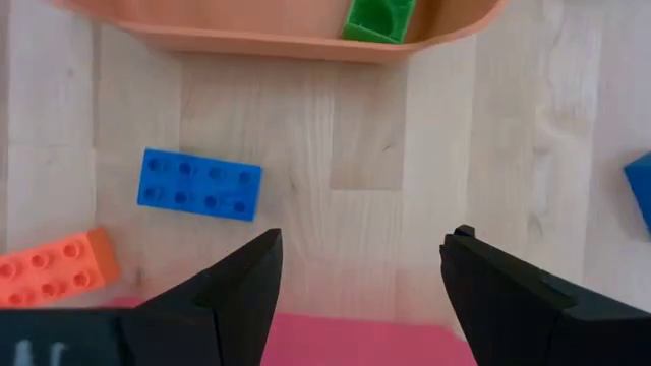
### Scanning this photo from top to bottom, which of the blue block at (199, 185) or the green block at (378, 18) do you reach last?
The blue block.

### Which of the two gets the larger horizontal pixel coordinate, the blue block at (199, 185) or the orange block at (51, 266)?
The blue block.

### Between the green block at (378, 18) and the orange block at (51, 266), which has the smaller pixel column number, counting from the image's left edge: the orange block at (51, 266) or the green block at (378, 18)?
The orange block.

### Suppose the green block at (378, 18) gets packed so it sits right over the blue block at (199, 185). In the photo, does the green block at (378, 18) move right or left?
Left.

